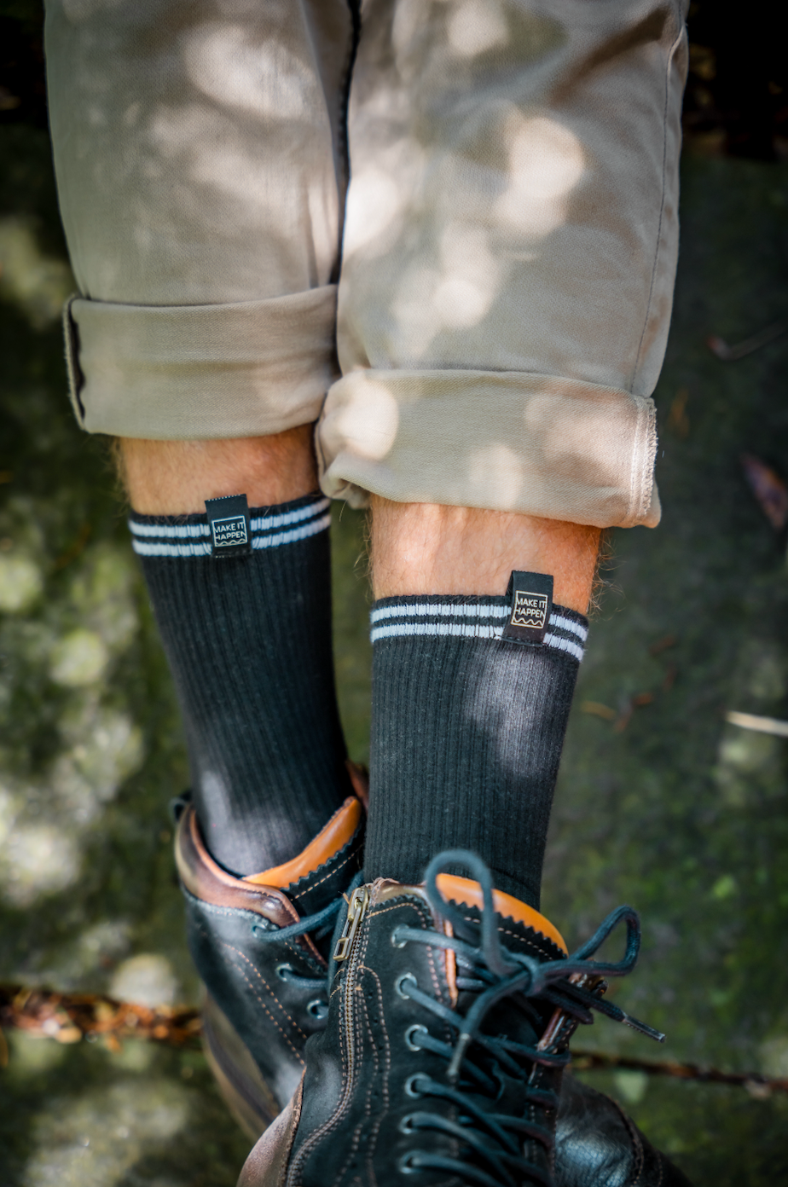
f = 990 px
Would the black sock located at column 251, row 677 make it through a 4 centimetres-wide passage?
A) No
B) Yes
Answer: A) No
